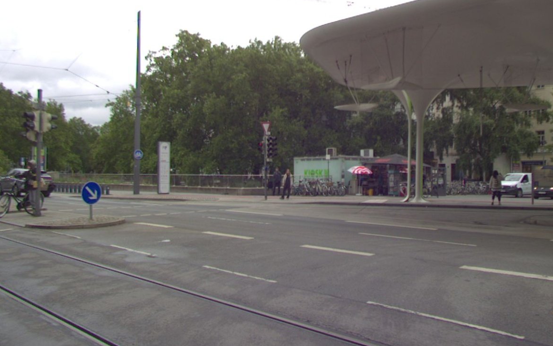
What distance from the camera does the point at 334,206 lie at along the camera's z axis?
2309 cm

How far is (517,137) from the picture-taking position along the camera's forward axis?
45.8 metres

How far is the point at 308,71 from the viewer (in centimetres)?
6550

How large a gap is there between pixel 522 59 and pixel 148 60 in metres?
64.7

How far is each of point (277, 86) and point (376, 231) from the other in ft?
184

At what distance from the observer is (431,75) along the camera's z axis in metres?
22.8

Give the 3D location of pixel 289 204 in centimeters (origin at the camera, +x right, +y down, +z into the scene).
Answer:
(67, 155, 2396)

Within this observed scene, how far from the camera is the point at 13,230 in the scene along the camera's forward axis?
38.6ft

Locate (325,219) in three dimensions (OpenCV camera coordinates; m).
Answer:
(1.65, 1.51, 15.75)

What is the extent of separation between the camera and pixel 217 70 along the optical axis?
6415 cm

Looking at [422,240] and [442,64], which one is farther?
[442,64]

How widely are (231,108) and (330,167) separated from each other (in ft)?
121

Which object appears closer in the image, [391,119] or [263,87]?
[391,119]

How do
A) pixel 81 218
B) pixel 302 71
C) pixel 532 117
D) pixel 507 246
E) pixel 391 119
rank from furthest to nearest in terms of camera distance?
pixel 302 71
pixel 391 119
pixel 532 117
pixel 81 218
pixel 507 246

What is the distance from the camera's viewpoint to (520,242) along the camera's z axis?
1006cm

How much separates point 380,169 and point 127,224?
86.4 feet

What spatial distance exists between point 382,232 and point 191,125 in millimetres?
58520

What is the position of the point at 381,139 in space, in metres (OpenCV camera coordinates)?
(13.69, -4.21, 60.83)

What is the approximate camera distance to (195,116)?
223 ft

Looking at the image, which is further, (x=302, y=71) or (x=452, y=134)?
(x=302, y=71)

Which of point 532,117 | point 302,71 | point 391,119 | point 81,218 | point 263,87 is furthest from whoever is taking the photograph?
point 263,87

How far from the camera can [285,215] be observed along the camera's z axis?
17.1 meters

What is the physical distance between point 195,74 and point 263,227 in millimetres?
58099
